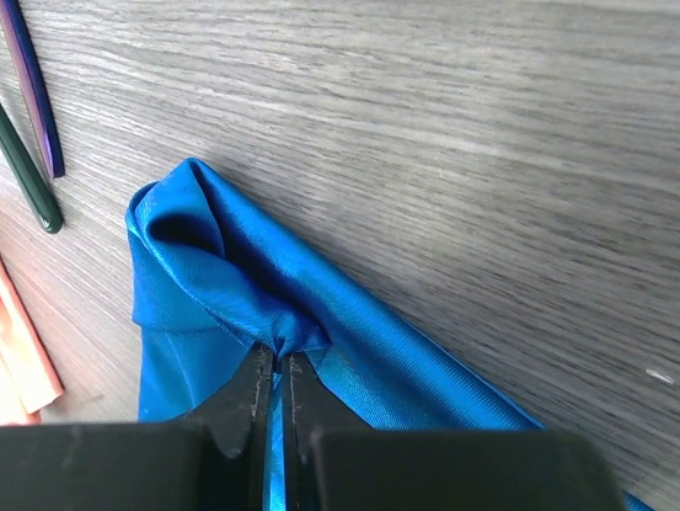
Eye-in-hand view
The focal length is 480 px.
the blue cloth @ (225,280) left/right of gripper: left
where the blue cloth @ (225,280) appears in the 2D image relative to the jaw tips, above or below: above
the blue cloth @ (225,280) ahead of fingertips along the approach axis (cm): 1.8
